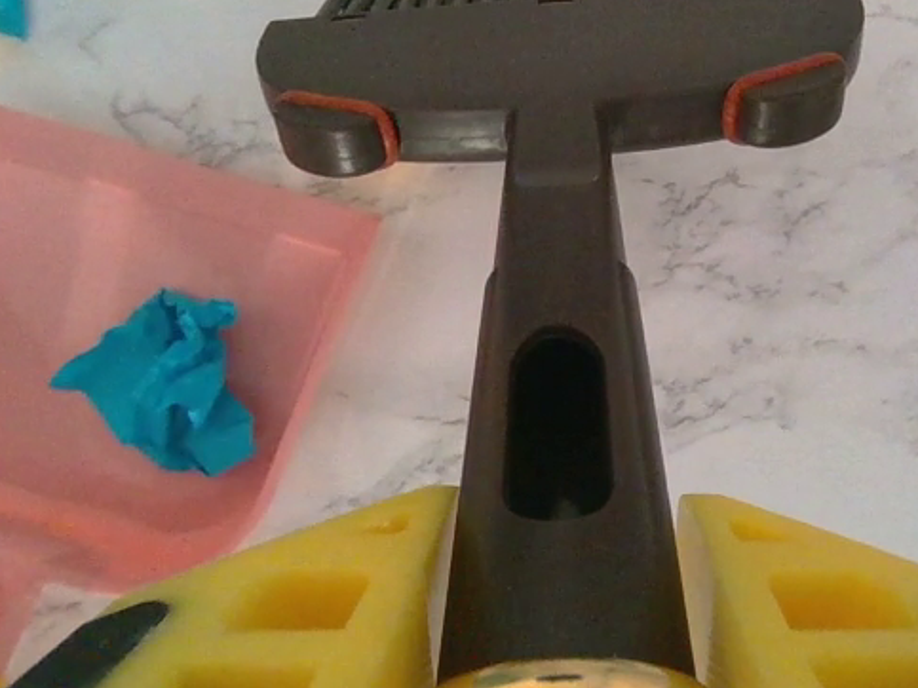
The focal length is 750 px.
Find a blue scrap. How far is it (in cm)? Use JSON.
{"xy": [153, 375], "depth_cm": 22.7}
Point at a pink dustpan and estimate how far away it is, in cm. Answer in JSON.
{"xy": [80, 223], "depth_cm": 25.6}
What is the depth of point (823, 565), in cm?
7.1
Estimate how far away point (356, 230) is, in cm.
26.3
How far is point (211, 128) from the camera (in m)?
0.267
